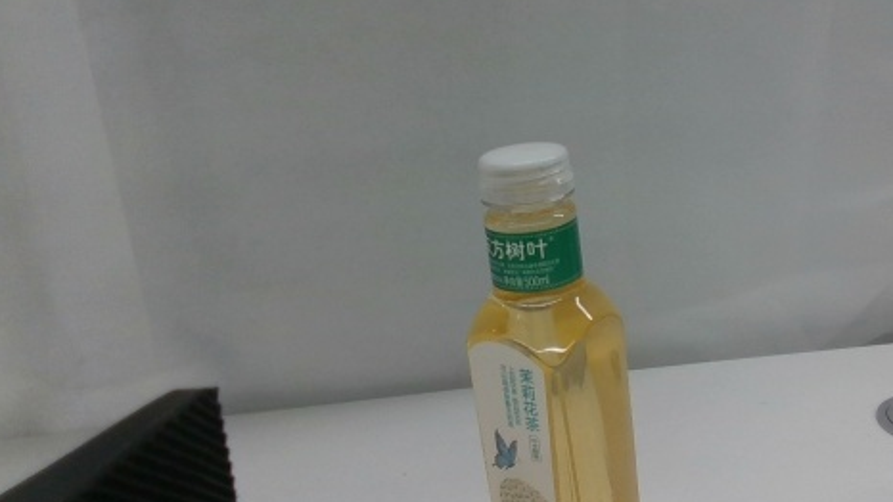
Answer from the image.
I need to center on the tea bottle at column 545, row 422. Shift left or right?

left

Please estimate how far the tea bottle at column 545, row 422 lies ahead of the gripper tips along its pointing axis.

approx. 8.2in

